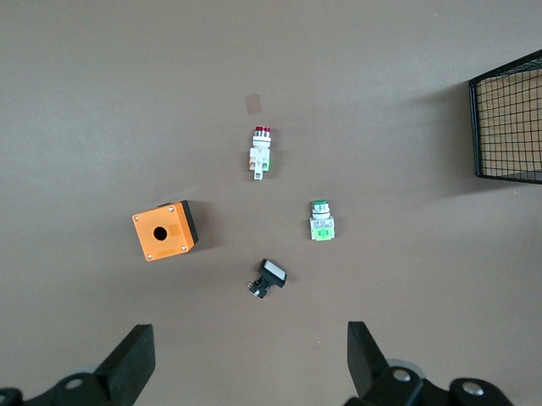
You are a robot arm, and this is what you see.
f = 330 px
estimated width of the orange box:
88mm
